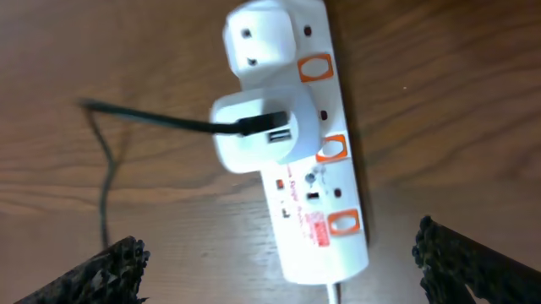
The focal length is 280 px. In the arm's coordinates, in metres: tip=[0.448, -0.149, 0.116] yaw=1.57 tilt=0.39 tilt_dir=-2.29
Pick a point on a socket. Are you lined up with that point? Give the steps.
Socket: at (325, 210)
Going straight down, the gripper lands at: (311, 177)
Gap right in the picture ≈ 0.011 m
Gap up in the picture ≈ -0.024 m
Picture right, in the arm's axes = (cos(yaw), sin(yaw)) = (cos(1.57), sin(1.57)) = (0.001, 1.000)
Picture up, in the arm's axes = (-sin(yaw), cos(yaw)) = (-1.000, 0.001)
Move = gap right · picture right + gap up · picture up = 0.011 · (0.001, 1.000) + (-0.024) · (-1.000, 0.001) = (0.024, 0.011) m
Goal = tip + move = (0.448, -0.149) + (0.024, 0.011) = (0.472, -0.138) m
Length of the move = √(0.024² + 0.011²) = 0.026 m
Lined up (within 0.02 m)? 0.026 ≥ 0.02, so no
